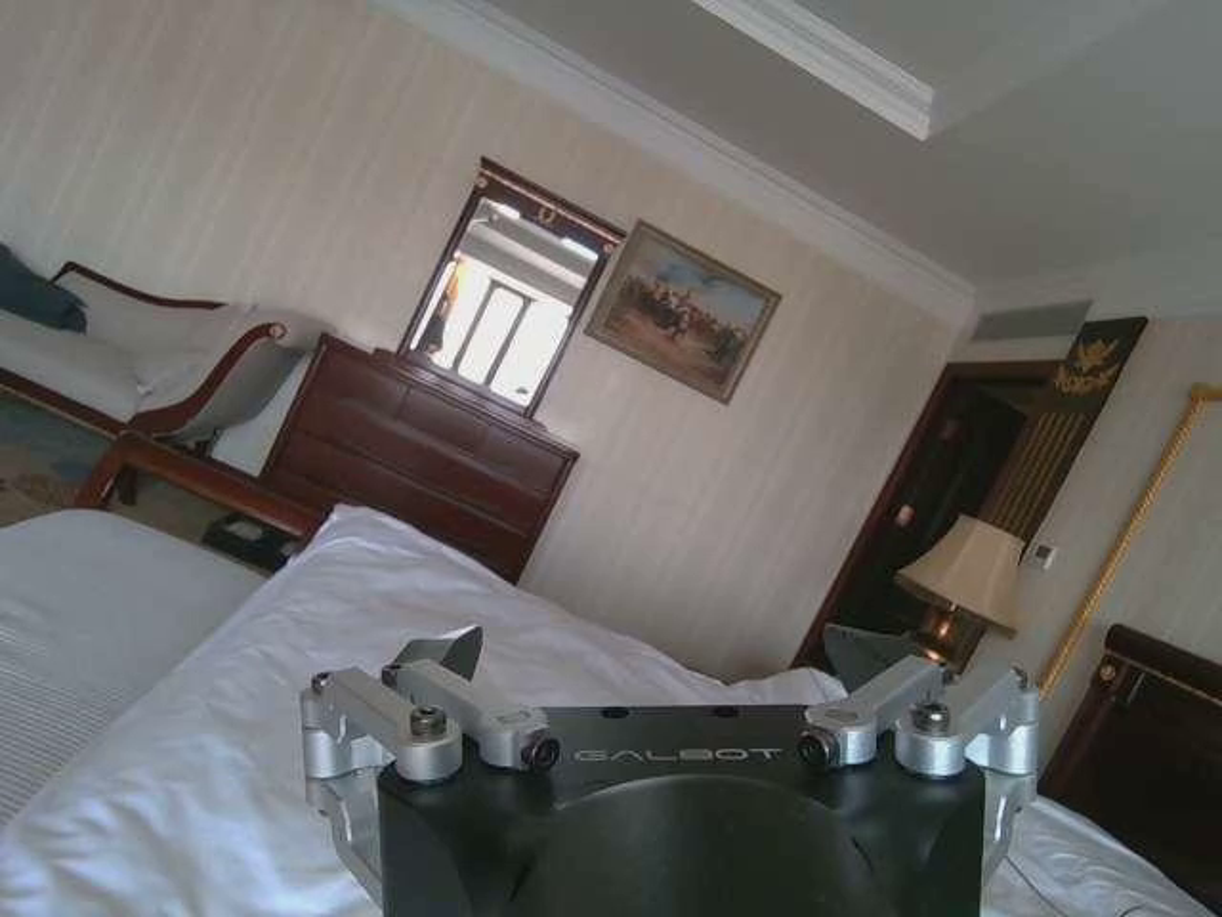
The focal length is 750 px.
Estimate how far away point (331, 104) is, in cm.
319.3
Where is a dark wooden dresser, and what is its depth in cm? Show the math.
Location: (384, 434)
Edges: (295, 403), (547, 518)
Size in the image = √((547 − 295)² + (518 − 403)²) = 277 px
Real size ≈ 108.7 cm
Depth = focal length × real size ÷ size in the image = 750 × 108.7 ÷ 277 = 294.3 cm
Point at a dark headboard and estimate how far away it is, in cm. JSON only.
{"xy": [1135, 765], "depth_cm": 191.5}
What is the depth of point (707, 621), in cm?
370.7
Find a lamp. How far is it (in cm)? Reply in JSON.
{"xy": [969, 572], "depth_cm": 243.7}
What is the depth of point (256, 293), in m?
3.248
